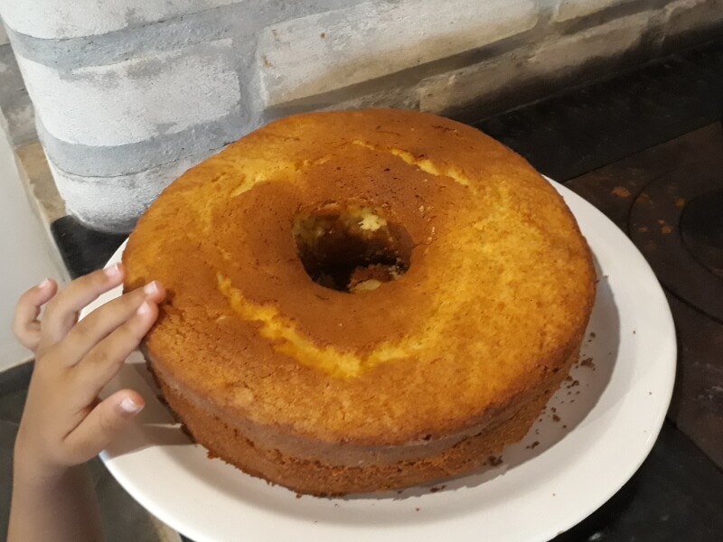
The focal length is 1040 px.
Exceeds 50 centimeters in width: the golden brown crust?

no

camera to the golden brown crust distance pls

54.4 centimeters

